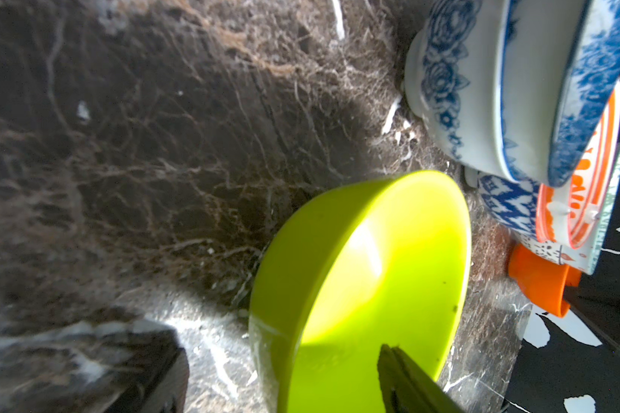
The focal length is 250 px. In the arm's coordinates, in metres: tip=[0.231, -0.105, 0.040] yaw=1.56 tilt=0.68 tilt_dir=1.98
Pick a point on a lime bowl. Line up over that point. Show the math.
Lime bowl: pixel (360, 284)
Where the gripper would land: (247, 321)
Offset right in the picture ≈ 0.065 m
Offset up in the picture ≈ 0.004 m
Picture right, in the arm's axes = (cos(yaw), sin(yaw)) = (cos(1.56), sin(1.56)) = (0.011, 1.000)
Picture up, in the arm's axes = (-sin(yaw), cos(yaw)) = (-1.000, 0.011)
Move = offset right × picture right + offset up × picture up = 0.065 × (0.011, 1.000) + 0.004 × (-1.000, 0.011) = (-0.003, 0.065) m
Goal = tip + move = (0.231, -0.105) + (-0.003, 0.065) = (0.228, -0.040) m
Distance to move = √((-0.003)² + 0.065²) = 0.065 m
Lined up before the move (within 0.02 m)? 0.065 ≥ 0.02, so no
